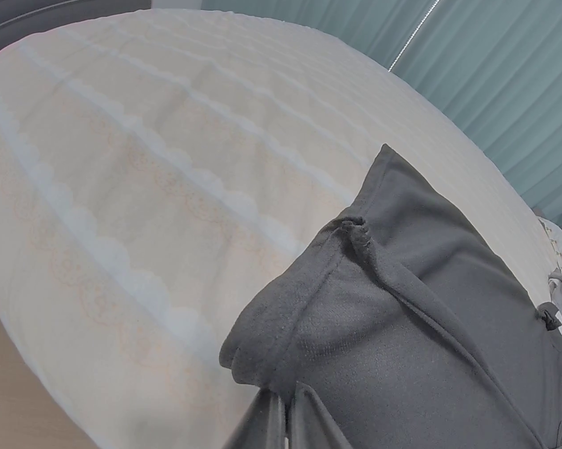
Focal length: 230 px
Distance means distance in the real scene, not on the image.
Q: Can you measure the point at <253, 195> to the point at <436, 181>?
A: 29.3 centimetres.
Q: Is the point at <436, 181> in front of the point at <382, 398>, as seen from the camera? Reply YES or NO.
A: NO.
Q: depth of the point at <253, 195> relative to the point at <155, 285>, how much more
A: 5.7 centimetres.
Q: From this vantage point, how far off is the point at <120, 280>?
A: 9.5 centimetres.
